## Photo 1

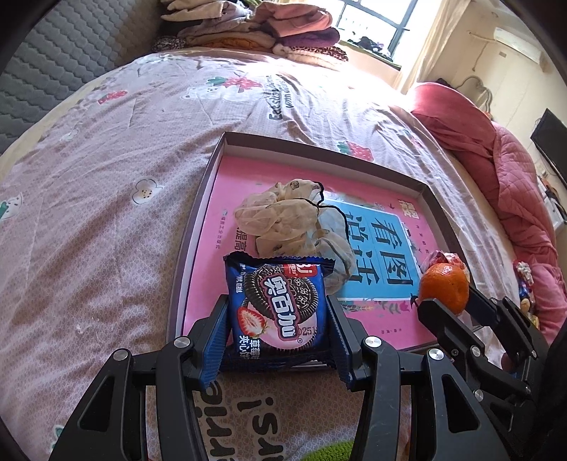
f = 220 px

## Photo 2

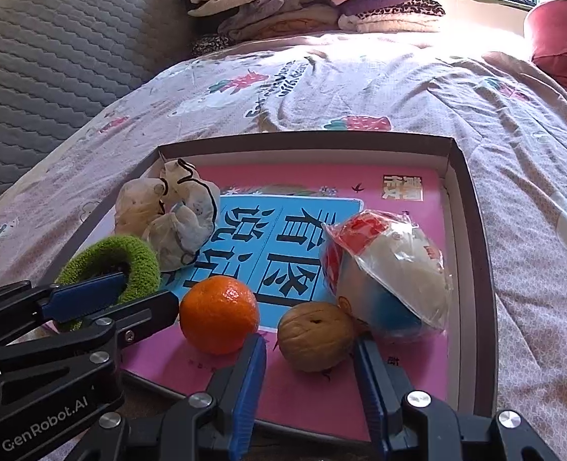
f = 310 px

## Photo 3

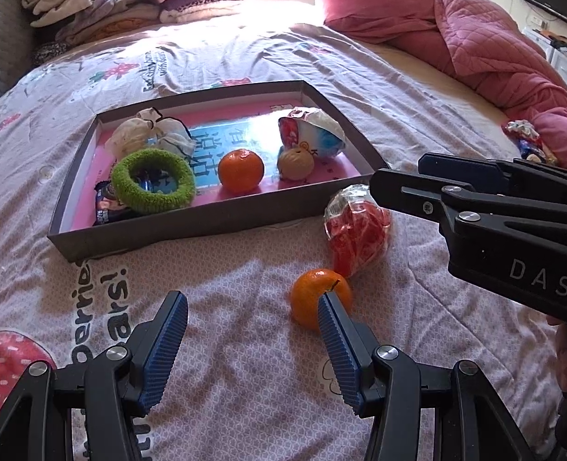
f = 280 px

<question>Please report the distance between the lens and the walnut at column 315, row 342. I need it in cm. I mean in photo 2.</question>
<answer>about 12.1 centimetres</answer>
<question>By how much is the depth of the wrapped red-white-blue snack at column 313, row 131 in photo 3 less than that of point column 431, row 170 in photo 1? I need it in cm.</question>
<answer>13.0 centimetres</answer>
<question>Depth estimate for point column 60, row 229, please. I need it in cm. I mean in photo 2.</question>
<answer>about 28.3 centimetres</answer>
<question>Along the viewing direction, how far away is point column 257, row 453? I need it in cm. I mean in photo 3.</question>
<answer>about 12.4 centimetres</answer>
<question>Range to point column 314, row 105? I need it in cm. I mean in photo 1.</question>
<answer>about 37.6 centimetres</answer>
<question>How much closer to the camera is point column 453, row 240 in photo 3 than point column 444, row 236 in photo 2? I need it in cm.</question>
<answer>10.2 centimetres</answer>
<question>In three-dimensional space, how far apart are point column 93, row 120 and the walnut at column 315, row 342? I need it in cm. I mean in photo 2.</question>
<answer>about 81.6 centimetres</answer>
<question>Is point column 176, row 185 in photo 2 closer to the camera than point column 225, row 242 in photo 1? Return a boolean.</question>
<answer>false</answer>
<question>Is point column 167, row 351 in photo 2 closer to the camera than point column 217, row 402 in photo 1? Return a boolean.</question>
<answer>false</answer>
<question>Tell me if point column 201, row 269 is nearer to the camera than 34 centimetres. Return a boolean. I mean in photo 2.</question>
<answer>true</answer>
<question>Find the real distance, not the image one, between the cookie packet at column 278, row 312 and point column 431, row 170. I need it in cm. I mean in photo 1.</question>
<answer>about 47.9 centimetres</answer>
